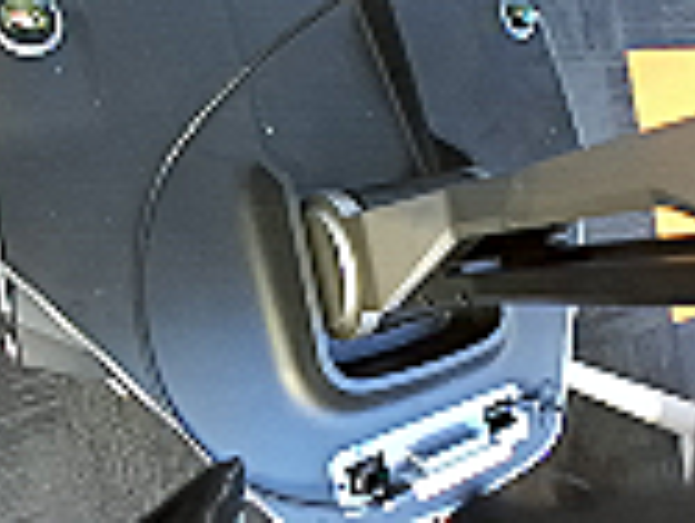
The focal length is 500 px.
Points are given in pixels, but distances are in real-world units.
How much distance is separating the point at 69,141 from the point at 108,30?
107 mm

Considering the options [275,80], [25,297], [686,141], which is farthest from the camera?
[275,80]

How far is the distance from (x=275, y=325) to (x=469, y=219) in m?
0.200

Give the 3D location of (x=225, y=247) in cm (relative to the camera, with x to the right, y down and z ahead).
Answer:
(-10.5, -1.2, 41.9)

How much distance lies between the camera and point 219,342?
400 mm

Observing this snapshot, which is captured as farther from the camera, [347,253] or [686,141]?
[347,253]

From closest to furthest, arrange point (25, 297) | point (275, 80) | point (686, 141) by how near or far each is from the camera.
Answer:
point (686, 141) → point (25, 297) → point (275, 80)

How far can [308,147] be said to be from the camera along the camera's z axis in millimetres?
505

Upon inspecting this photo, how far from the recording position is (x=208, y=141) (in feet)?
1.415

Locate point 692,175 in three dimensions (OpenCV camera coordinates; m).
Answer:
(0.127, -0.032, 0.196)

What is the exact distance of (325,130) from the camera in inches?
20.49

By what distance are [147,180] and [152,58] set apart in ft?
0.368

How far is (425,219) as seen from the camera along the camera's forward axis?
1.036 ft

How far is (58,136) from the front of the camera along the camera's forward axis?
1.232 ft

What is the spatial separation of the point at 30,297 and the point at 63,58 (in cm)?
19.5

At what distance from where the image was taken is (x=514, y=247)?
13.36 inches

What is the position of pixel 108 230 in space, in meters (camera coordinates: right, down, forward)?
(-0.189, -0.024, 0.379)

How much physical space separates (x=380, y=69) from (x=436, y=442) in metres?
0.405

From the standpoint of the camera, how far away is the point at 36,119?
0.370 metres

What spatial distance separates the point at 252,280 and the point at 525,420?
1.051ft

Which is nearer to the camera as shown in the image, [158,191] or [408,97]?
[158,191]

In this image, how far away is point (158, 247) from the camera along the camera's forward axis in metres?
0.394
